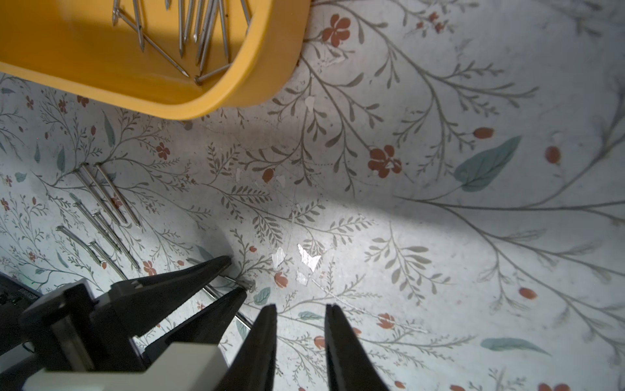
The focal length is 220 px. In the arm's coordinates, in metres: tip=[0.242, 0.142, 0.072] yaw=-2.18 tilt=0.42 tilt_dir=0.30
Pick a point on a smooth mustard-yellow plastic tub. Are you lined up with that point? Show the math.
Smooth mustard-yellow plastic tub: at (63, 48)
Spot straight below the gripper: (336, 246)
Gap right in the image ≈ -0.232 m
Gap up in the image ≈ 0.140 m
Image right, in the arm's axes = (cos(yaw), sin(yaw)) = (cos(-2.18), sin(-2.18)) = (-0.572, -0.820)
Image up, in the arm's axes = (-sin(yaw), cos(yaw)) = (0.820, -0.572)
Move = gap right · image right + gap up · image up = -0.232 · (-0.572, -0.820) + 0.140 · (0.820, -0.572) = (0.248, 0.110) m
Target = tip + move = (0.242, 0.142) + (0.248, 0.110) = (0.490, 0.252) m
Distance to move = √(0.248² + 0.110²) = 0.271 m
Lined up (within 0.02 m)? 0.271 ≥ 0.02, so no
